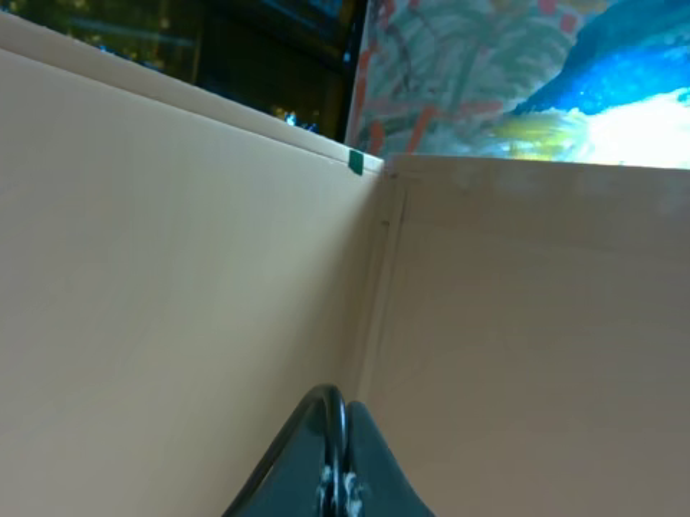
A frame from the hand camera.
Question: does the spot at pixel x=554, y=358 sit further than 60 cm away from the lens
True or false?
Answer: True

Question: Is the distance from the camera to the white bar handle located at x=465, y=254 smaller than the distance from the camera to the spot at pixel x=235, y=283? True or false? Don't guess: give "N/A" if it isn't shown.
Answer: N/A

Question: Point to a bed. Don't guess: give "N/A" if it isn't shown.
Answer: N/A

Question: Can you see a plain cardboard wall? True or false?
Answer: True

